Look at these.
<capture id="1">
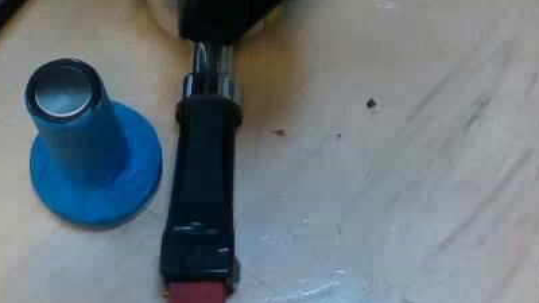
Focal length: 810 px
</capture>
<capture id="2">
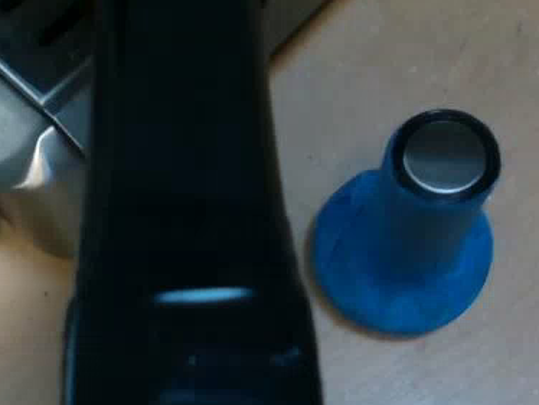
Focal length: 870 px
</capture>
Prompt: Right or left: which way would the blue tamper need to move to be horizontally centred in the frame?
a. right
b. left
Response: b

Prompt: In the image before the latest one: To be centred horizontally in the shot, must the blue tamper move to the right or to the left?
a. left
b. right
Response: b

